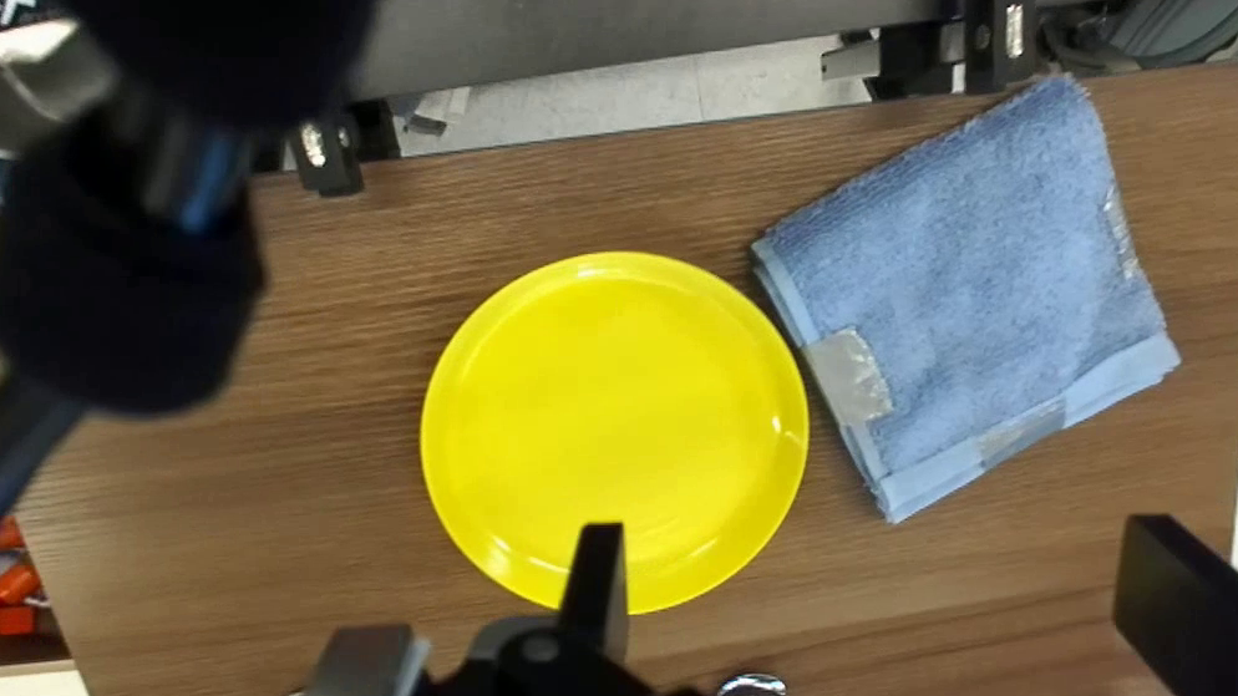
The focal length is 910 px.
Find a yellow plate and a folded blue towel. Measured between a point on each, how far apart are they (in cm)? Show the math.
Yellow plate: pixel (612, 422), depth ~ 44.5 cm
Folded blue towel: pixel (980, 283), depth ~ 43.1 cm
Offset across the image ~ 18.7 cm
Depth offset = 44.5 - 43.1 = 1.4 cm
Distance = sqrt(offset across the image**2 + depth offset**2) = sqrt(18.7**2 + 1.4**2) = 18.8 cm
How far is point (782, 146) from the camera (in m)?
0.413
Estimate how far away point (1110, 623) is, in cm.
55.4
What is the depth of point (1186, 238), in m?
0.469
